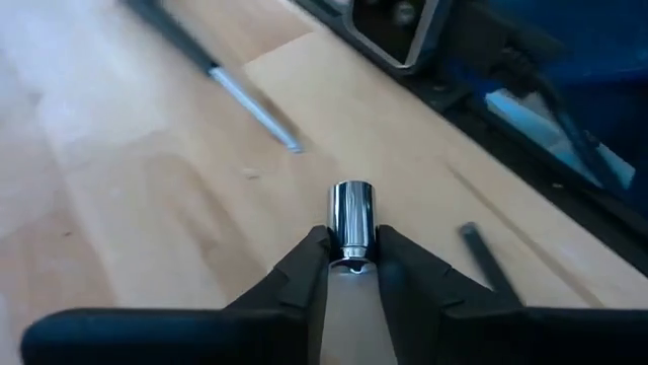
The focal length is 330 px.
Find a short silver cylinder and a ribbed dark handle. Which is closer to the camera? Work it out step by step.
Short silver cylinder: at (351, 199), depth: about 9.2 cm
Ribbed dark handle: at (174, 29), depth: about 13.4 cm
Depths: 9.2 < 13.4
Answer: short silver cylinder
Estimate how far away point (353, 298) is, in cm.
8.4
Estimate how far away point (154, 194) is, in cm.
10.2
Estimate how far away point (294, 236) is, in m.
0.094
